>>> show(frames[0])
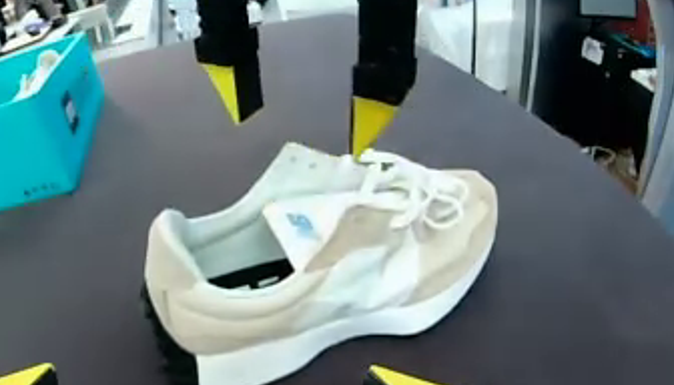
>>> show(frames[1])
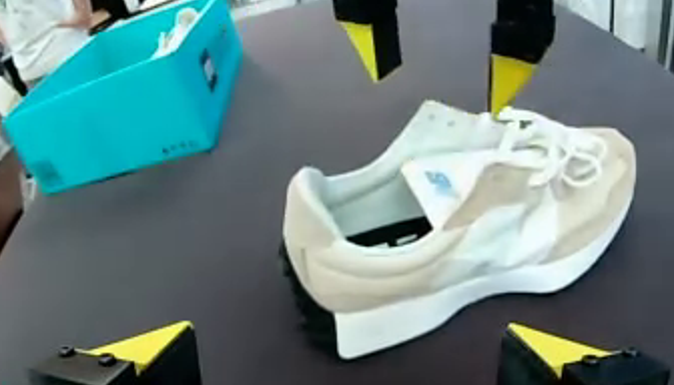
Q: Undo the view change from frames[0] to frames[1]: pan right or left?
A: Right.
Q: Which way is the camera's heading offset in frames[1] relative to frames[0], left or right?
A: Left.
